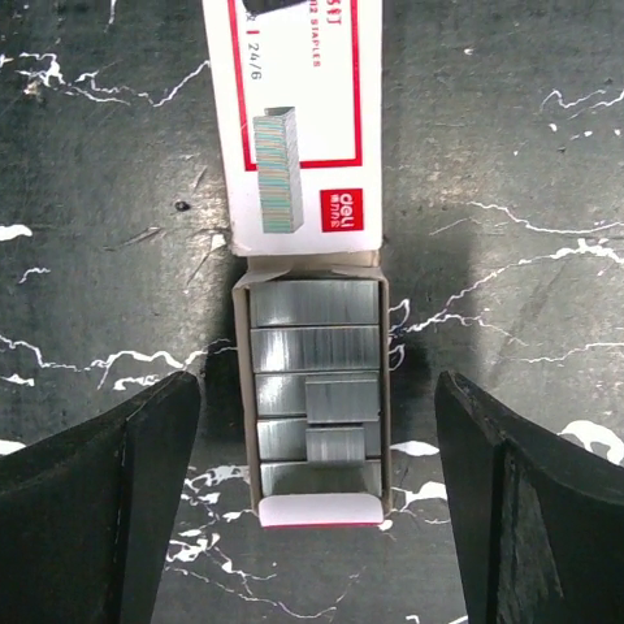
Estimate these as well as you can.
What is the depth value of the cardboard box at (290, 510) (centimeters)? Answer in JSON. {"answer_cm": 15.3}
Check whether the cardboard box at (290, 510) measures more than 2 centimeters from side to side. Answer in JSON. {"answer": true}
